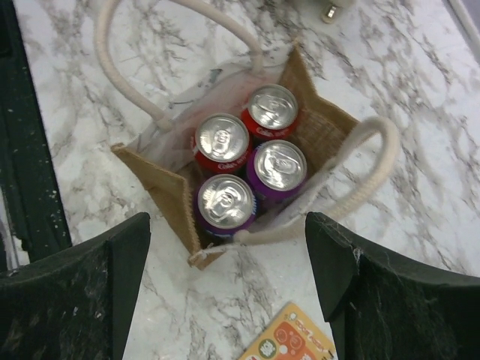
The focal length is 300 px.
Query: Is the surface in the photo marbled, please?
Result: Yes, it is.
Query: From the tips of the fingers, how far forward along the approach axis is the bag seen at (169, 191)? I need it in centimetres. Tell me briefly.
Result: Approx. 10.0 cm.
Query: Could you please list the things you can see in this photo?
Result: There is an open bag with rope-like handles, four drink cans inside it, a marbled surface, an orange patterned item and dark gripper fingers.
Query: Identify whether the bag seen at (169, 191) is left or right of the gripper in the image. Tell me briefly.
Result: Easy: left.
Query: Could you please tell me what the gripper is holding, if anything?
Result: It doesn't appear to be holding anything.
